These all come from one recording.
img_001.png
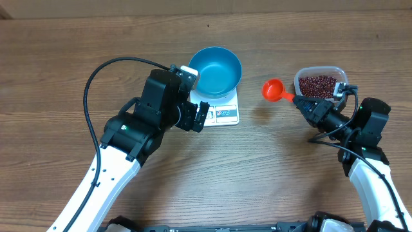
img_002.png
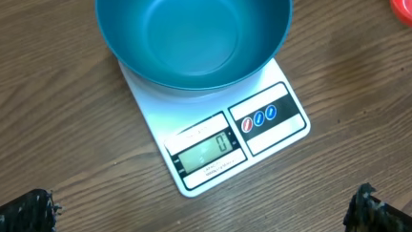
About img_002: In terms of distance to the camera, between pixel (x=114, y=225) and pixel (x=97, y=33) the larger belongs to pixel (x=97, y=33).
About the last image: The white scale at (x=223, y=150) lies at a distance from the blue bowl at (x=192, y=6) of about 15.5 cm.
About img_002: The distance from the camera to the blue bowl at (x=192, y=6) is 32.7 cm.
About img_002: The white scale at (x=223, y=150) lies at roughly 31.6 cm from the camera.
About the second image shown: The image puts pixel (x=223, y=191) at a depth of 32.4 cm.
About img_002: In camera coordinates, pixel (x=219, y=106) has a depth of 32.1 cm.
